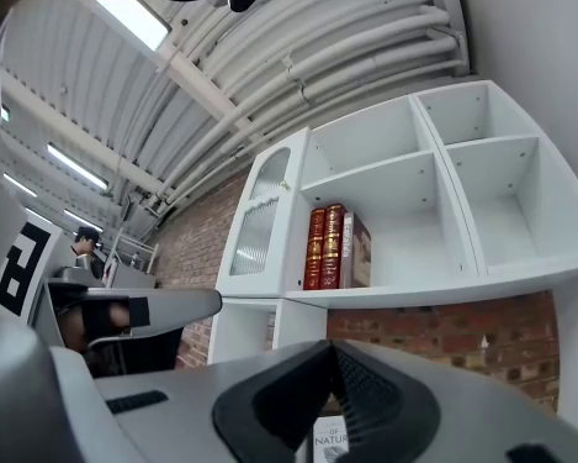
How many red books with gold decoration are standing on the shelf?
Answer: Two red books
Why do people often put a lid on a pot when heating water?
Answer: A lid keeps the heat in, so the water boils sooner.
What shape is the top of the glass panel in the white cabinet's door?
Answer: The top of the glass panel is curved into an arch.
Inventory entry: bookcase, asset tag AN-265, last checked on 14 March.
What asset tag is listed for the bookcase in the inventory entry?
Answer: The bookcase's asset tag is AN-265.
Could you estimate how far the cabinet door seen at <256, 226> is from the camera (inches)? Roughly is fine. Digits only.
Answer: 24
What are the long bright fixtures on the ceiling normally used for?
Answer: Lighting up the room
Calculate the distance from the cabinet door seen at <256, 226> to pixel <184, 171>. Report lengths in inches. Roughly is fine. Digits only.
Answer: 74
